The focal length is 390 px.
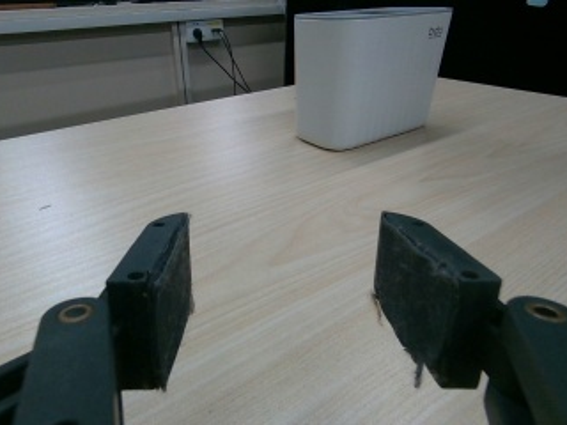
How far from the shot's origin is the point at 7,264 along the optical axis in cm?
20.3

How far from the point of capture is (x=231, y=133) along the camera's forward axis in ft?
1.320

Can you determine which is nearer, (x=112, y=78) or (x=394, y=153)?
(x=394, y=153)

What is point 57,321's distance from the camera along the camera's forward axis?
2.47 inches

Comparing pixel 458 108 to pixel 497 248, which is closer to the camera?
pixel 497 248

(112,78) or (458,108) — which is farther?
(112,78)

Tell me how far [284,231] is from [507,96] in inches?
18.05

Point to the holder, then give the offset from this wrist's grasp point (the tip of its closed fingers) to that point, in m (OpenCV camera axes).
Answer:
[369,75], offset (0.071, -0.122, 0.213)

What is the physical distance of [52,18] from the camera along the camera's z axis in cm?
118.1

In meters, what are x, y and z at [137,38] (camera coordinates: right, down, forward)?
(-0.548, -0.654, 1.396)

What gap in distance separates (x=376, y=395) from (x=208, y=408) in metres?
0.062

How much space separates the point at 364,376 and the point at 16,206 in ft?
0.843

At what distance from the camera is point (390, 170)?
32.2 cm

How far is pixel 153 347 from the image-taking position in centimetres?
7.0

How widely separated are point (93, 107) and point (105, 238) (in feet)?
4.558

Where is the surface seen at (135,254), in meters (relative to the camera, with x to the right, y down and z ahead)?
(-0.031, 0.009, 0.078)

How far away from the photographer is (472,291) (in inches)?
2.82

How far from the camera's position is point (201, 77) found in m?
1.601
